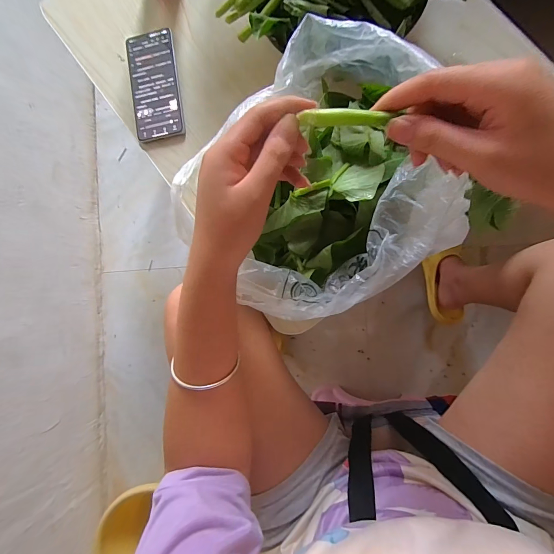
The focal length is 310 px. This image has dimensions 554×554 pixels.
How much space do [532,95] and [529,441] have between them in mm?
363

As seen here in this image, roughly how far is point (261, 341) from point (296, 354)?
0.499 m

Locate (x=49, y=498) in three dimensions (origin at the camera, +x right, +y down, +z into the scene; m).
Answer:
(-0.525, 0.511, 0.724)

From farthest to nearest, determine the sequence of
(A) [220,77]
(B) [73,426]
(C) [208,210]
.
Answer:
1. (B) [73,426]
2. (A) [220,77]
3. (C) [208,210]

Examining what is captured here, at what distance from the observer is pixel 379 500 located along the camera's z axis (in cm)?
35.7

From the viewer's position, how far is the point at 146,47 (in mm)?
475

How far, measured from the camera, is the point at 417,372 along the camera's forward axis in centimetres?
80.3

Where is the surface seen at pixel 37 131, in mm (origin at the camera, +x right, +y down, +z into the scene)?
(-602, -365, 787)

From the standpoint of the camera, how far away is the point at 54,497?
73.6cm

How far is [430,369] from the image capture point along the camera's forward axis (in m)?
0.798

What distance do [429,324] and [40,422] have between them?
945 millimetres

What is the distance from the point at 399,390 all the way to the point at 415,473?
0.449 metres

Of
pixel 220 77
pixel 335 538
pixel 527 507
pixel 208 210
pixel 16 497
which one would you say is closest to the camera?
pixel 208 210

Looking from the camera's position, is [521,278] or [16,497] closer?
[521,278]

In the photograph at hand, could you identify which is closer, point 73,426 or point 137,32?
point 137,32

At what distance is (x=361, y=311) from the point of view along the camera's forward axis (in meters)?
0.836

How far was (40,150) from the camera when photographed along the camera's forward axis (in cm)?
78.9

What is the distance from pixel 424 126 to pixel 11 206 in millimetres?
875

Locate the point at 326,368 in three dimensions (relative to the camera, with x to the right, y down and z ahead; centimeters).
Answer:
(13.2, 24.2, 83.2)

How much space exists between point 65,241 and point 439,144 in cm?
92.3

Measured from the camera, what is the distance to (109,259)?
0.949 metres

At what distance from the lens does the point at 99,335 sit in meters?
0.919

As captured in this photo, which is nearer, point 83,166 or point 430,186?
point 430,186
